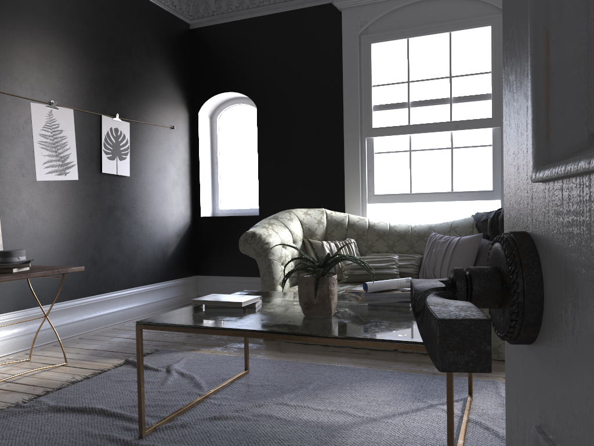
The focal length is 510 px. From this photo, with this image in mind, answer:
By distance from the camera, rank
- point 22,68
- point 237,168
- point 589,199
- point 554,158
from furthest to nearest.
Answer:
point 237,168
point 22,68
point 554,158
point 589,199

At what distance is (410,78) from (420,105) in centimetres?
31

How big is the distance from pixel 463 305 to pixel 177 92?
6.47m

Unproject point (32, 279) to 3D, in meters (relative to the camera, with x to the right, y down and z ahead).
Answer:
(-2.24, 0.39, 4.34)

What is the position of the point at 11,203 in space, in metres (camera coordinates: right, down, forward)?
(-2.31, -0.24, 4.17)

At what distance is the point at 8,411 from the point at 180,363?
3.75 feet

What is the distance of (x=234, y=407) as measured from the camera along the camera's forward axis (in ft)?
9.27

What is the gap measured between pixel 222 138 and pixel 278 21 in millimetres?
1632

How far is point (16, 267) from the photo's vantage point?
3473 mm

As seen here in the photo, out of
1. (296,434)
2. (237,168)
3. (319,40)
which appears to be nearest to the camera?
(296,434)

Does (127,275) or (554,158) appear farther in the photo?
(127,275)

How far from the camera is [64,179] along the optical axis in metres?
4.67

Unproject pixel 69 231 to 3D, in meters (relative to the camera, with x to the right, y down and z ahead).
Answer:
(-2.08, -0.02, 4.72)

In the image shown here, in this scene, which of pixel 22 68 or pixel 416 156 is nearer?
pixel 22 68

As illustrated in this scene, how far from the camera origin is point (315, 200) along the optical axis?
5.97 metres

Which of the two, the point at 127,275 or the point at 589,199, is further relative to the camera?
the point at 127,275

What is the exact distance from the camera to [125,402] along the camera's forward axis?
2939 mm

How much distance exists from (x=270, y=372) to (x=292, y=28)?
165 inches

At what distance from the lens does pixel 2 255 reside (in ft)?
11.3

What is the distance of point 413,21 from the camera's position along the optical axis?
5390 millimetres

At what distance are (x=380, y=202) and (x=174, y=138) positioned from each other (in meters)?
2.60

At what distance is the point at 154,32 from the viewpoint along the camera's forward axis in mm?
5876

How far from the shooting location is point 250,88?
6.24 m
